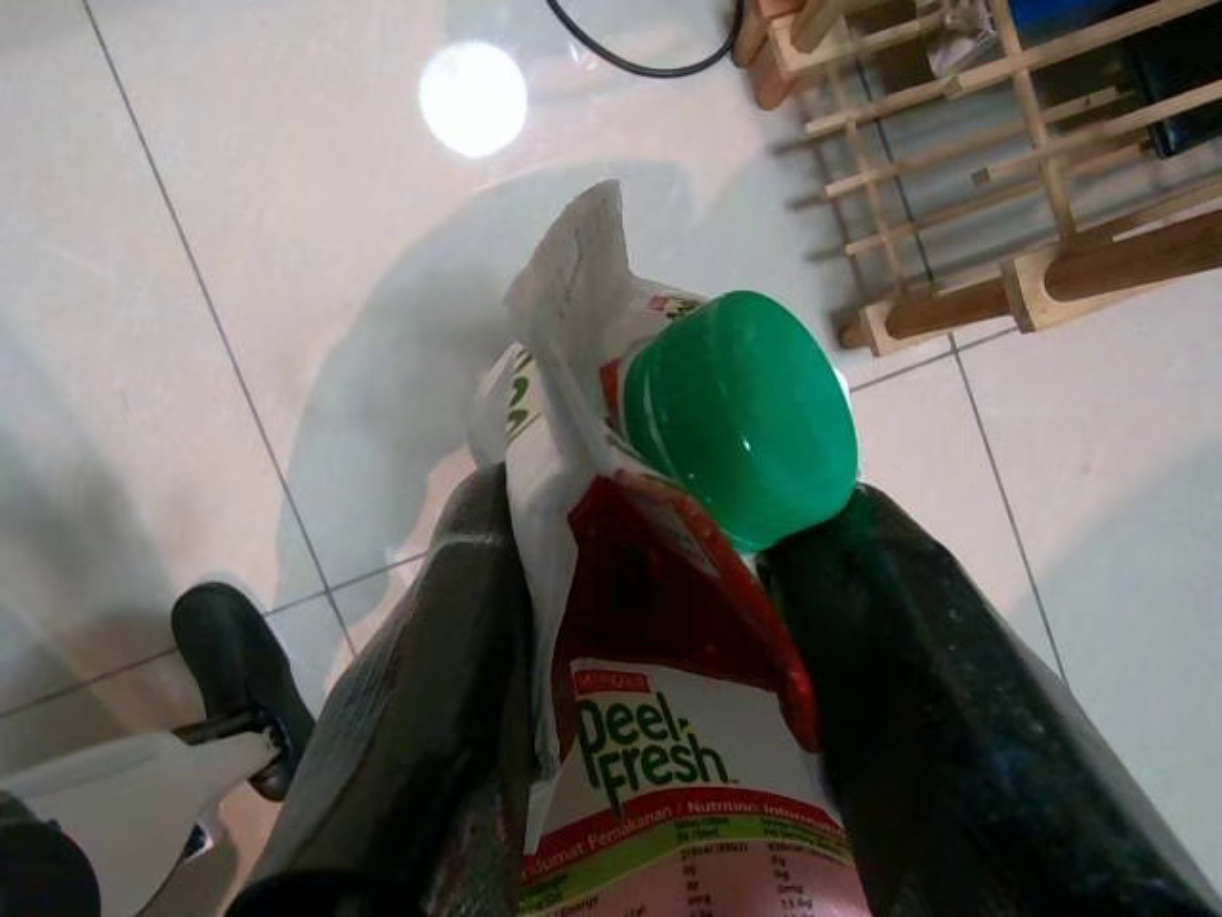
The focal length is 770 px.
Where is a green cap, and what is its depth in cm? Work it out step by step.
Pixel: (736, 402)
Edge pixels: (667, 327), (832, 515)
Span in pixels = √((832 − 667)² + (515 − 327)²) = 250 px
Actual span ≈ 2.5 cm
Distance = focal length × actual span / span in pixels = 770 × 2.5 / 250 = 7.7 cm
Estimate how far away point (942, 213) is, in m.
0.636
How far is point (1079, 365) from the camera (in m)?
0.657
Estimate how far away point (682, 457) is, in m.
0.075
